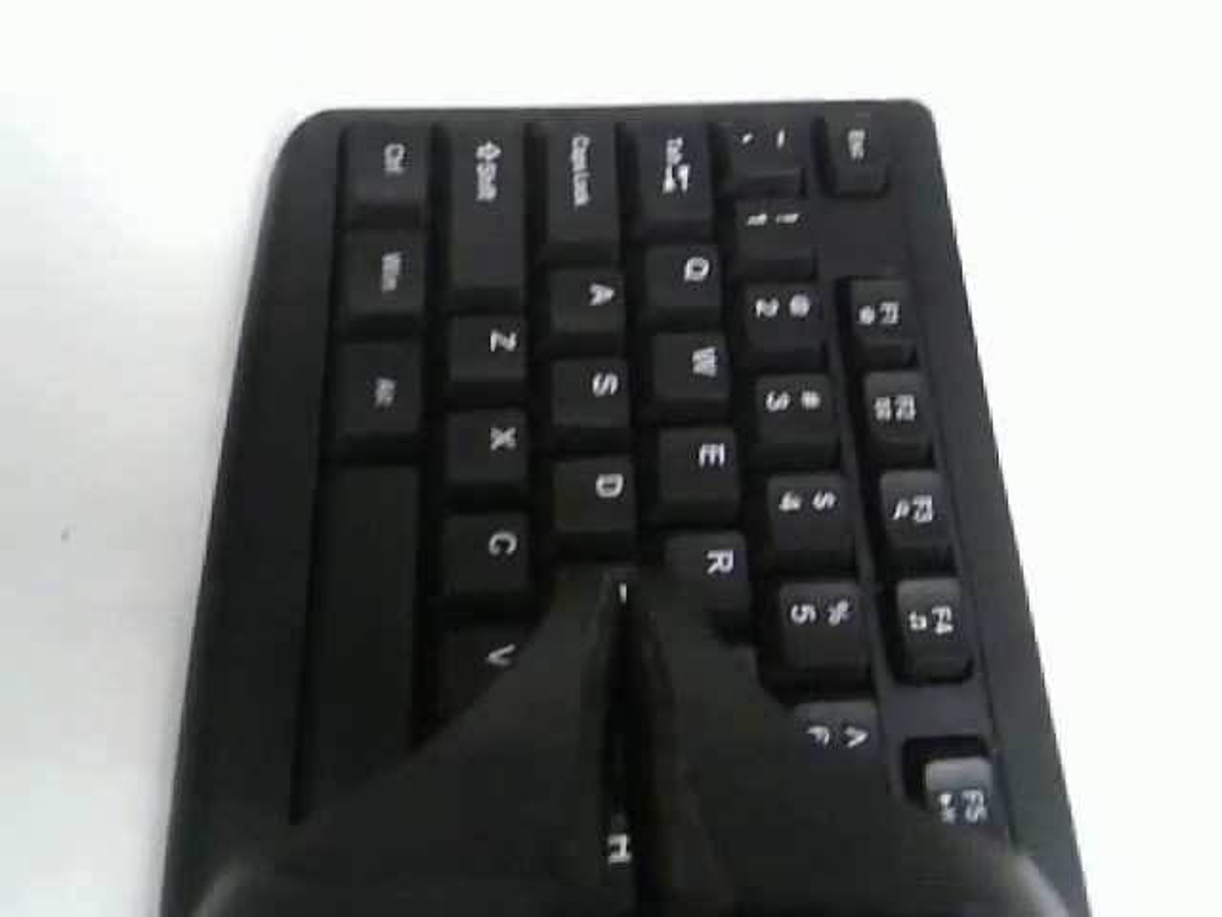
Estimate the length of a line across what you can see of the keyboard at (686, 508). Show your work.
Real span ~ 14.4 cm
Opposite edges: (213, 509), (1004, 508)
Span in pixels = sqrt((1004 - 213)**2 + (509 - 508)**2) = 791 px
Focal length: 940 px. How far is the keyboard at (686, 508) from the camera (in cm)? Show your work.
Distance from the camera = focal length * real span / span in pixels = 940 * 14.4 / 791 = 17.1 cm
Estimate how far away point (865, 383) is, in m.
0.177
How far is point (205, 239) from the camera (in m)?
0.201
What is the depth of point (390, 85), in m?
0.218
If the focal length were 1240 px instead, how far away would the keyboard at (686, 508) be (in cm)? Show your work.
Distance from the camera = focal length * real span / span in pixels = 1240 * 14.4 / 791 = 22.6 cm
